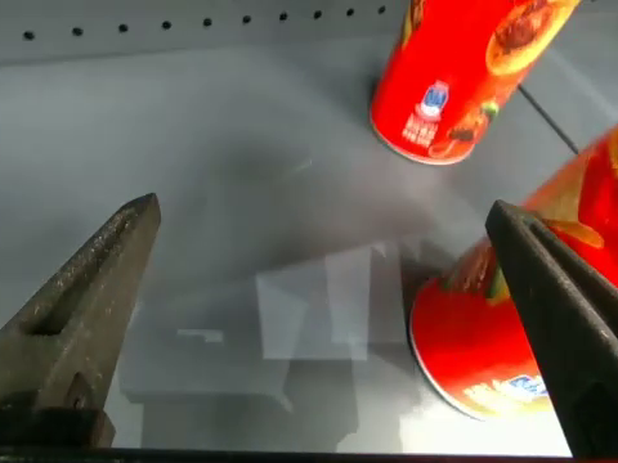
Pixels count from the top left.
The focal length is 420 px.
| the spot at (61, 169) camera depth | 200 mm |
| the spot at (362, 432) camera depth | 162 mm |
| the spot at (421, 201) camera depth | 237 mm |
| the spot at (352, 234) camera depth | 212 mm |
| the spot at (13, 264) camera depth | 170 mm |
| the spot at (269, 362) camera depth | 170 mm |
